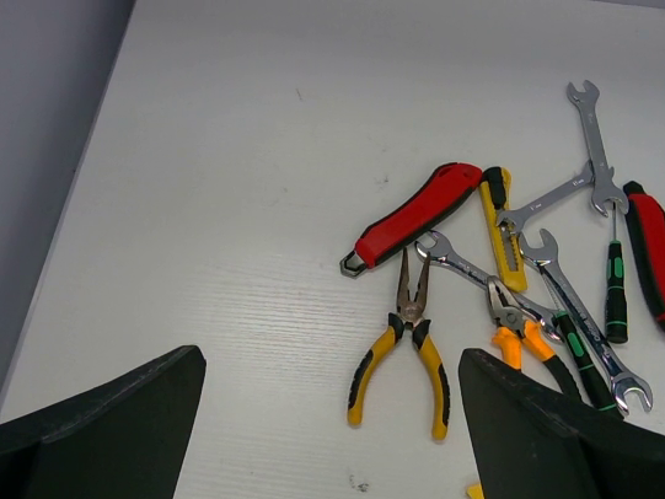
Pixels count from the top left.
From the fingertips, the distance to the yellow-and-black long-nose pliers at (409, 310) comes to 26.2 centimetres.
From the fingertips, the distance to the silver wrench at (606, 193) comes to 41.1 centimetres.
